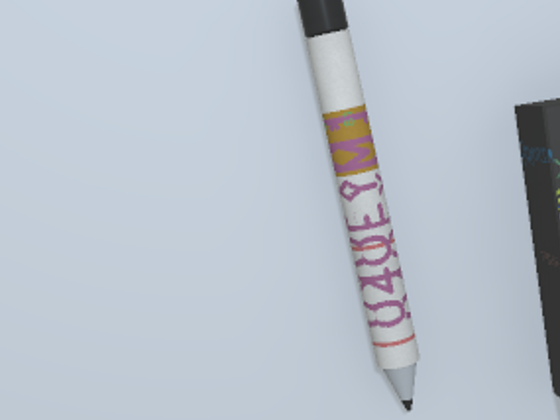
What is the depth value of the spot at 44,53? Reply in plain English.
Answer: I'd say 29.4 cm.
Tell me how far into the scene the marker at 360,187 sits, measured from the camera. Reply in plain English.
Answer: Looks like 29.4 cm.
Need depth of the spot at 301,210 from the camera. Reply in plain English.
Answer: Somewhere near 30.8 cm.
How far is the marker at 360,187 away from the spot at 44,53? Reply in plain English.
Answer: approx 11.0 cm
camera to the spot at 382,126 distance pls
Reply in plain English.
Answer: The camera is 30.7 cm from the spot at 382,126.
